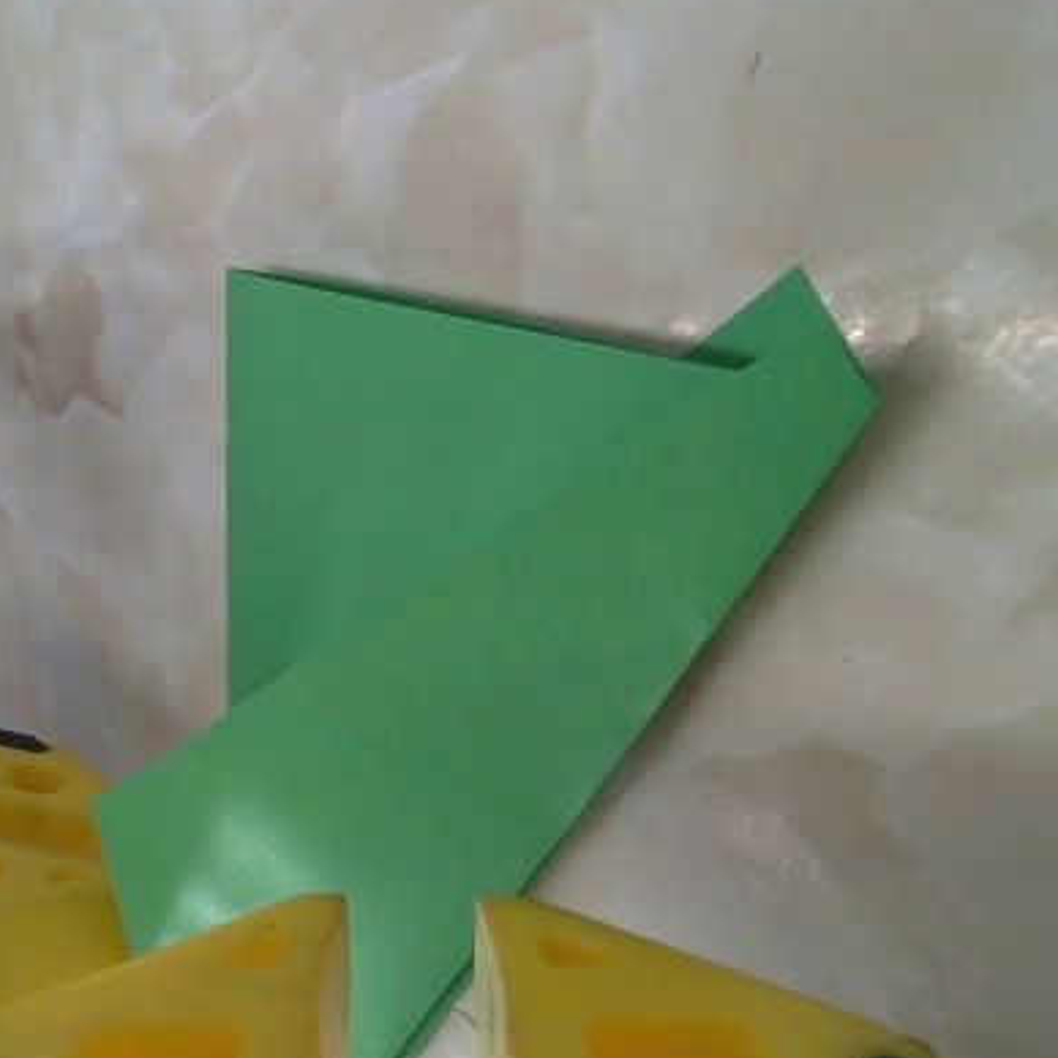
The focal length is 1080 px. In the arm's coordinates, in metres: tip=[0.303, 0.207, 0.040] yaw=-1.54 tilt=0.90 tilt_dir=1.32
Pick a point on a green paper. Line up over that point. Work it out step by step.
Green paper: pixel (543, 612)
Going straight down, the gripper lands at: (634, 839)
Error right in the picture ≈ -0.005 m
Error up in the picture ≈ 0.026 m
Picture right, in the arm's axes = (cos(yaw), sin(yaw)) = (cos(-1.54), sin(-1.54)) = (0.031, -1.000)
Picture up, in the arm's axes = (-sin(yaw), cos(yaw)) = (1.000, 0.031)
Move = error right · picture right + error up · picture up = -0.005 · (0.031, -1.000) + 0.026 · (1.000, 0.031) = (0.026, 0.006) m
New position = tip + move = (0.303, 0.207) + (0.026, 0.006) = (0.329, 0.213) m
Distance to move = √(0.026² + 0.006²) = 0.027 m
Lined up to begin with (within 0.02 m)? 0.027 ≥ 0.02, so no
